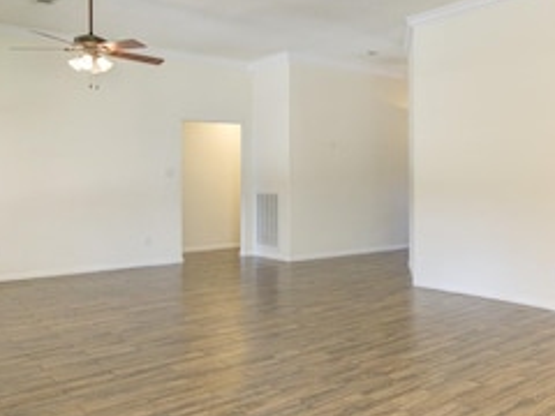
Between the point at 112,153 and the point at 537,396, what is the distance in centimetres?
652

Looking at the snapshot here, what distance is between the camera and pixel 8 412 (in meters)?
3.61

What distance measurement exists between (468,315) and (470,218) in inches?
45.8

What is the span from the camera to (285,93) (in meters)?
8.83

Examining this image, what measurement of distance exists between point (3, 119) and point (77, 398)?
194 inches

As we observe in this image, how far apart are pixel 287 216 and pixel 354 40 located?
2.69 meters

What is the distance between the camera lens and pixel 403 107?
9.80m

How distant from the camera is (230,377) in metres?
3.92

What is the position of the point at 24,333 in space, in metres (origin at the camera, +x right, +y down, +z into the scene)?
(-1.88, 0.96, 5.27)

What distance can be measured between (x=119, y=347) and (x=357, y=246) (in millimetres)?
5279

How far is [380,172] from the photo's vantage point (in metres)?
9.62

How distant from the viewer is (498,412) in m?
3.08

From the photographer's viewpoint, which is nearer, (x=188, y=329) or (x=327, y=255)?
(x=188, y=329)

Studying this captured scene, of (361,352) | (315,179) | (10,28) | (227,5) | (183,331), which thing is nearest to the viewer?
(361,352)

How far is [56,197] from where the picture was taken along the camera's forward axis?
8067 mm

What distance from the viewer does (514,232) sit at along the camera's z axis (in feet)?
17.8

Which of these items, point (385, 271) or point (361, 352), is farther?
point (385, 271)

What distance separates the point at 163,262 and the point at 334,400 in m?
5.74

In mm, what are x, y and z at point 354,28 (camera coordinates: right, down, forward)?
(968, -2133, 6993)

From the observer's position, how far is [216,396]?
3.61 metres

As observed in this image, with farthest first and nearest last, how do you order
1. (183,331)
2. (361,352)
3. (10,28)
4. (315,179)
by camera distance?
(315,179)
(10,28)
(183,331)
(361,352)

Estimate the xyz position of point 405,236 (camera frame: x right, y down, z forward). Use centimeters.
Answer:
(223, 47, 995)
